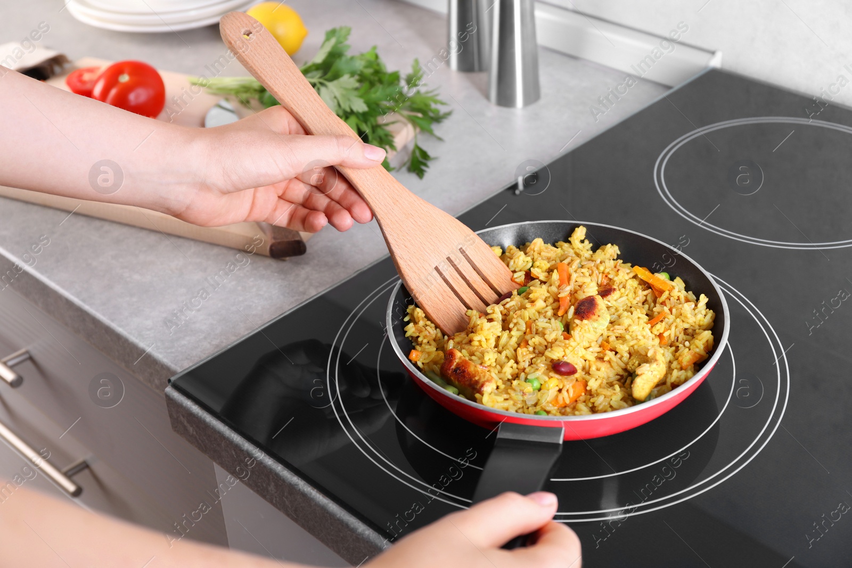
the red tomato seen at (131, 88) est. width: 7 cm
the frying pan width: 20 cm
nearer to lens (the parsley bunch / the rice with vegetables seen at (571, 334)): the rice with vegetables
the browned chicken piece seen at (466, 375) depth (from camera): 71 cm
